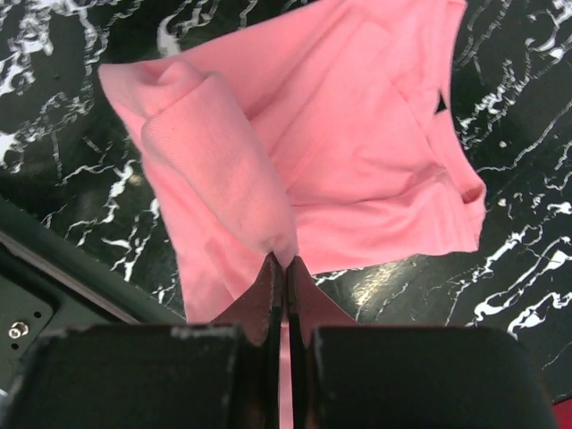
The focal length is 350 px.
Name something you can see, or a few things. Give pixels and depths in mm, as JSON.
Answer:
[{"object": "pink shirt", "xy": [357, 161], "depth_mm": 267}]

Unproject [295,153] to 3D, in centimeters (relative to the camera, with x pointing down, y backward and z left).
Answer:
(-4.9, -26.3, -0.4)

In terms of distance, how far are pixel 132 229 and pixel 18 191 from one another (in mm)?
93

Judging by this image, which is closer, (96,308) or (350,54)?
(350,54)

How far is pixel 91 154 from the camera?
0.271 metres

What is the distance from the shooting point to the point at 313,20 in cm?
24.4

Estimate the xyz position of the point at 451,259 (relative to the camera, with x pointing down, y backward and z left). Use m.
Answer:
(0.036, -0.306, -0.143)

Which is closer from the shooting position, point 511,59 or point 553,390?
point 511,59

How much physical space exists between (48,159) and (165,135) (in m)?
0.195

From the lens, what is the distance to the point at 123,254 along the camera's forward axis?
295 mm

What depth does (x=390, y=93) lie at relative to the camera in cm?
24.9

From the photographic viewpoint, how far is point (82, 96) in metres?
0.259

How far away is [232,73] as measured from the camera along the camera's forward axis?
0.823 ft

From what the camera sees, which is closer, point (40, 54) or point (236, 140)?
point (236, 140)

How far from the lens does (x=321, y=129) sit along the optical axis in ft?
0.842

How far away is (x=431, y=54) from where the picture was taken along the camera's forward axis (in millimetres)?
246

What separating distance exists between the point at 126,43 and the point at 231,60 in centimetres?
7.8

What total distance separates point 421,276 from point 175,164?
246 millimetres
